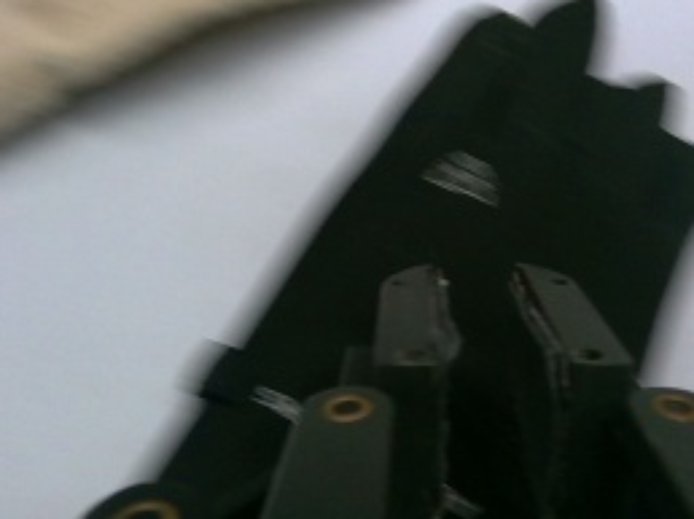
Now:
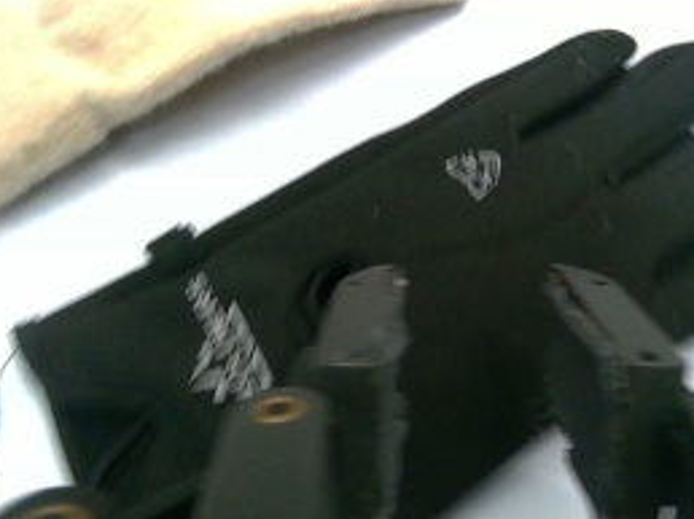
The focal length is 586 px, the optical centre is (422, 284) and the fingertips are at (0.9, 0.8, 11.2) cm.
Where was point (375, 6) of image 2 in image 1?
out of view
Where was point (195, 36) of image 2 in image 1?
[148, 3]
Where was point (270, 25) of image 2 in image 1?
out of view
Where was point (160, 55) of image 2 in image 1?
[112, 19]
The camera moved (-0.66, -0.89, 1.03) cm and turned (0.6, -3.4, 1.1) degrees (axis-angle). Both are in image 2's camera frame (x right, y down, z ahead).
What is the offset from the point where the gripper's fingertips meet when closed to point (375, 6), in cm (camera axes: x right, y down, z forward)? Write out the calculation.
Match in image 1: out of view, so can't triangulate
Estimated depth ≈ 19.0 cm
Right of the camera = (x − centre x) × depth ÷ focal length = (375 − 422) × 19.0 ÷ 586 = -1.5 cm
Down from the camera = (y − centre y) × depth ÷ focal length = (6 − 284) × 19.0 ÷ 586 = -9.0 cm
From the fingertips = (right, down, depth) − fingertips = (-1.5, -9.0, 19.0) − (0.9, 0.8, 11.2) = (-2.4, -9.8, 7.8) cm
Between the fingers? no
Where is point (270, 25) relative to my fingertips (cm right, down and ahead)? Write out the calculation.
Match in image 1: out of view, so can't triangulate
Estimated depth ≈ 17.3 cm
Right of the camera = (x − centre x) × depth ÷ focal length = (270 − 422) × 17.3 ÷ 586 = -4.5 cm
Down from the camera = (y − centre y) × depth ÷ focal length = (25 − 284) × 17.3 ÷ 586 = -7.6 cm
From the fingertips = (right, down, depth) − fingertips = (-4.5, -7.6, 17.3) − (0.9, 0.8, 11.2) = (-5.4, -8.4, 6.1) cm
Between the fingers? no
